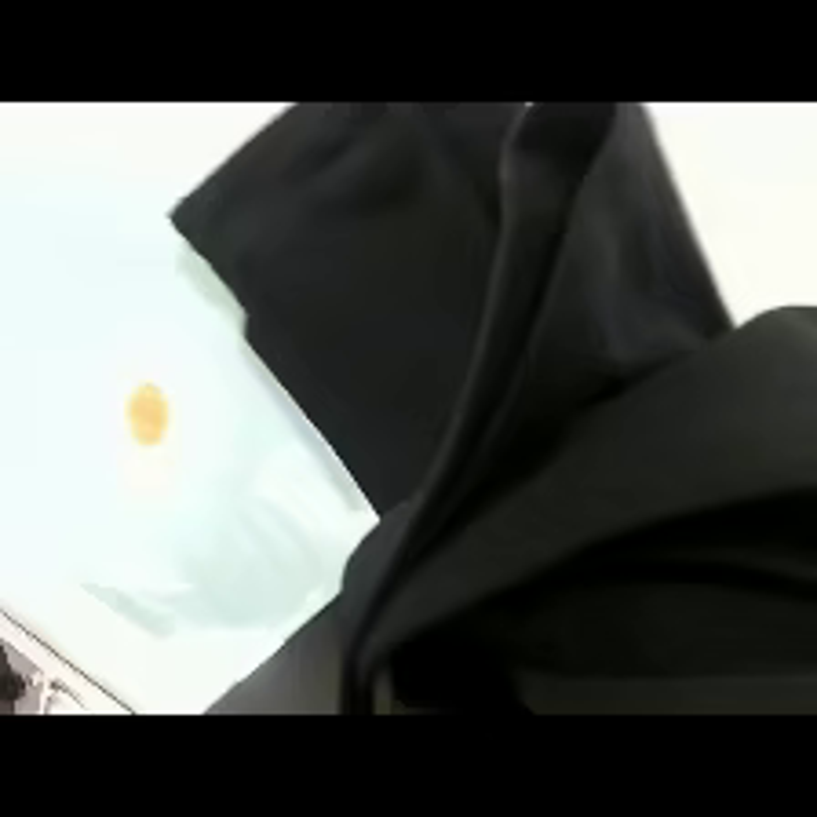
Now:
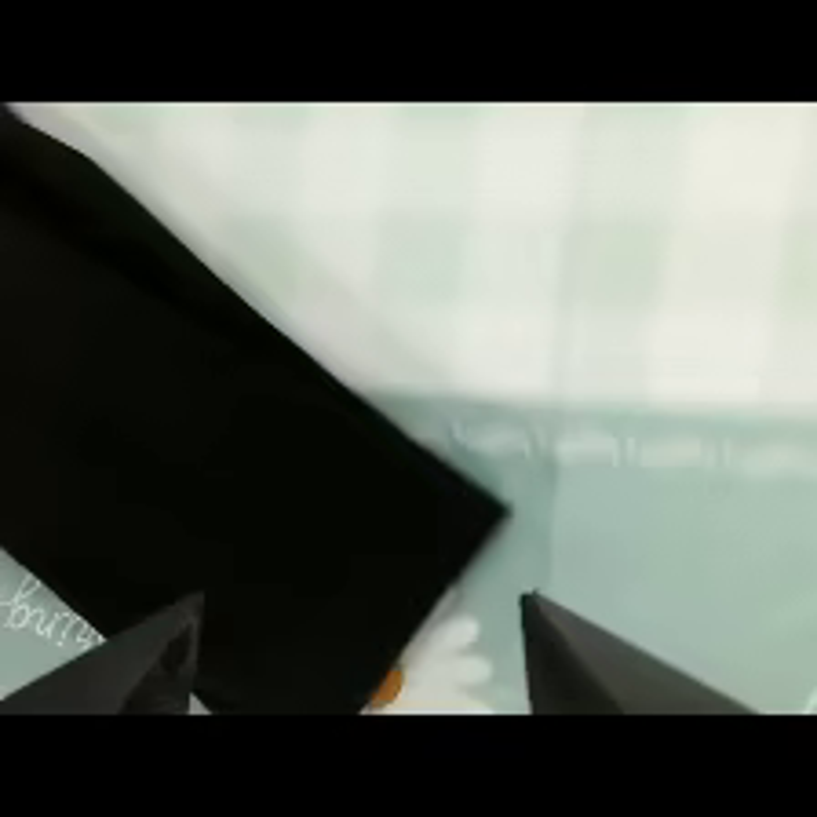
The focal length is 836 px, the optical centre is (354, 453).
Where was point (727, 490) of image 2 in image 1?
out of view
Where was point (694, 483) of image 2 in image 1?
out of view
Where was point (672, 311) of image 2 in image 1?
out of view
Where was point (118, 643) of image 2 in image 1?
on the gripper
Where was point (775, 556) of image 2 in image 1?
out of view
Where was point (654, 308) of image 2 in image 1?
out of view
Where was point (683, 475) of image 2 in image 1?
out of view
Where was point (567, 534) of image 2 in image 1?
out of view
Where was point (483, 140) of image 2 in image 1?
out of view
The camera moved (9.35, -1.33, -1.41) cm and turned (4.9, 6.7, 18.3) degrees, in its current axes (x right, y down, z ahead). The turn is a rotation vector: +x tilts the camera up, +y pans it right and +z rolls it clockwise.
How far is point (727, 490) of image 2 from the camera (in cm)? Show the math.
Same point in image 1: out of view, so can't triangulate
Depth ≈ 31.6 cm
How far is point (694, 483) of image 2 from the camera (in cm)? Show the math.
Same point in image 1: out of view, so can't triangulate
Depth ≈ 32.1 cm
